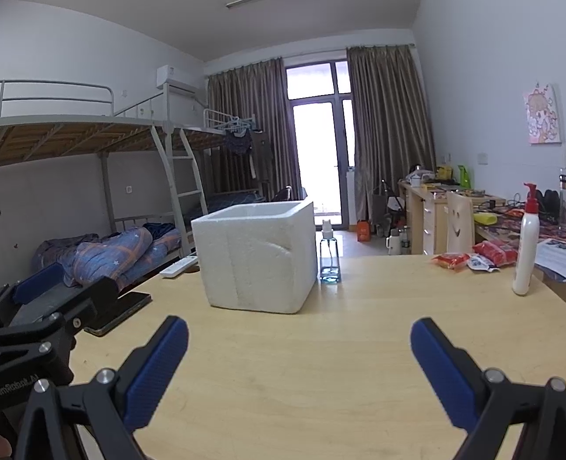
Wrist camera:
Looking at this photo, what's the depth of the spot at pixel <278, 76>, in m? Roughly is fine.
3.58m
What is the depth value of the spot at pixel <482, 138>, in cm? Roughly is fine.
159cm
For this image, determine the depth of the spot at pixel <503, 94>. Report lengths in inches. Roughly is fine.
44in
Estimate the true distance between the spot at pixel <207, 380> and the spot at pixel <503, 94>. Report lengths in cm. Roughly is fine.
201cm
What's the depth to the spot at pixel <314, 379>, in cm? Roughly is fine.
26cm
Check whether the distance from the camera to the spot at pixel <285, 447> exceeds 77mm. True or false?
True
